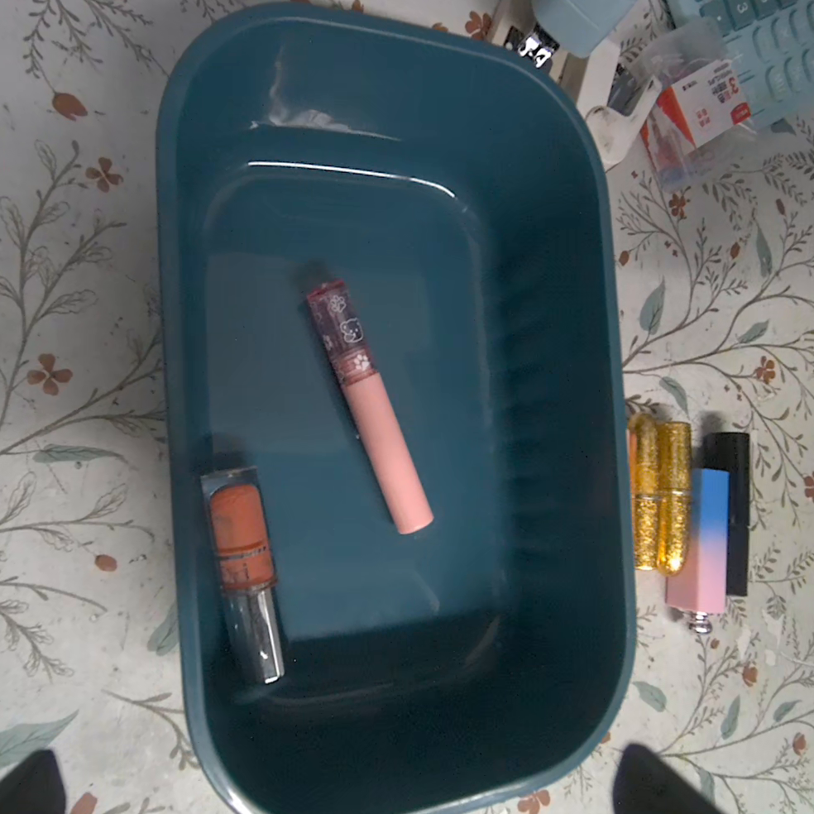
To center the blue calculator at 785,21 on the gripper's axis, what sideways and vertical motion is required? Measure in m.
The gripper should go 0.256 meters right and 0.153 meters up.
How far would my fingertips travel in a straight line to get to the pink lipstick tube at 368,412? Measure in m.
The pink lipstick tube at 368,412 is 0.150 meters away.
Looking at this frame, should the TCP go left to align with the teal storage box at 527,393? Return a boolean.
false
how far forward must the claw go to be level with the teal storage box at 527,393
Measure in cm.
Estimated 17.3 centimeters.
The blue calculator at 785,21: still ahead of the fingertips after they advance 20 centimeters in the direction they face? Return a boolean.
true
